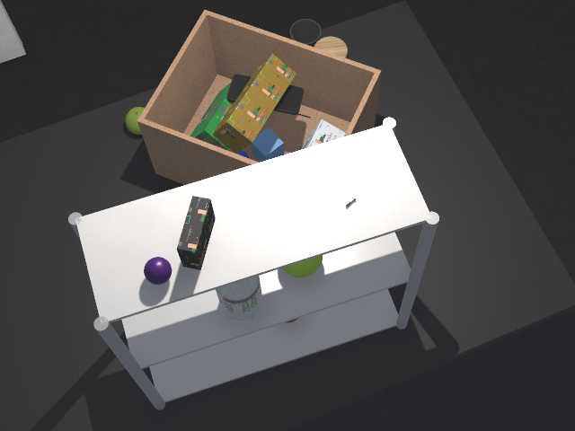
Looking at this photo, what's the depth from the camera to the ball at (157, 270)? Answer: Around 1.20 meters.
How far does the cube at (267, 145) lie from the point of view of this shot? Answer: Around 1.84 meters.
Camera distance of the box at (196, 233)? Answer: Around 1.19 meters.
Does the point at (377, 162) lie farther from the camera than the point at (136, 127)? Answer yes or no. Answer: No.
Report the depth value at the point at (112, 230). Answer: Around 1.27 meters.
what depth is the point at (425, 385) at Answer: Around 2.37 meters.
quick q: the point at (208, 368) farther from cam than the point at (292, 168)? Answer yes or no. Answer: Yes.
